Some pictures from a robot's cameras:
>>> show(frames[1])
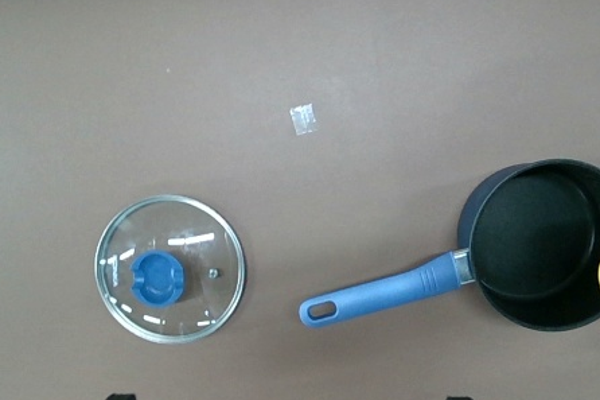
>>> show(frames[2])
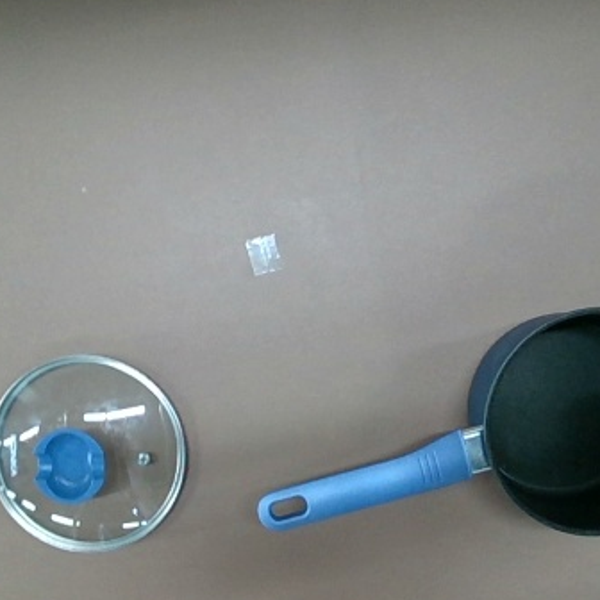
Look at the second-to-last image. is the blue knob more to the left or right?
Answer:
left
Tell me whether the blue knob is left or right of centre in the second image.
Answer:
left
